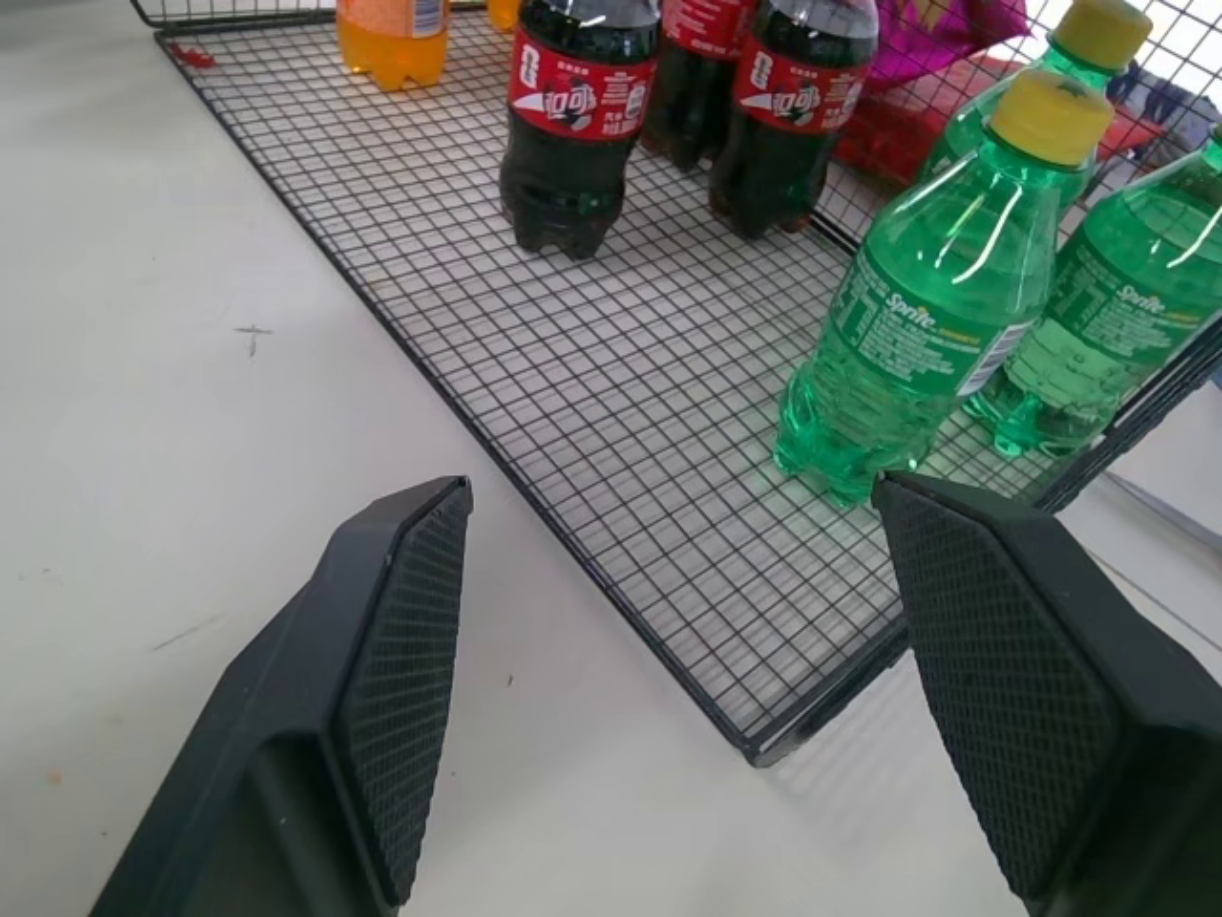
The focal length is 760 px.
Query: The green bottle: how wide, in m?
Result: 0.061
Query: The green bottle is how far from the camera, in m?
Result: 0.241
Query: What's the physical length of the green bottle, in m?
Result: 0.164
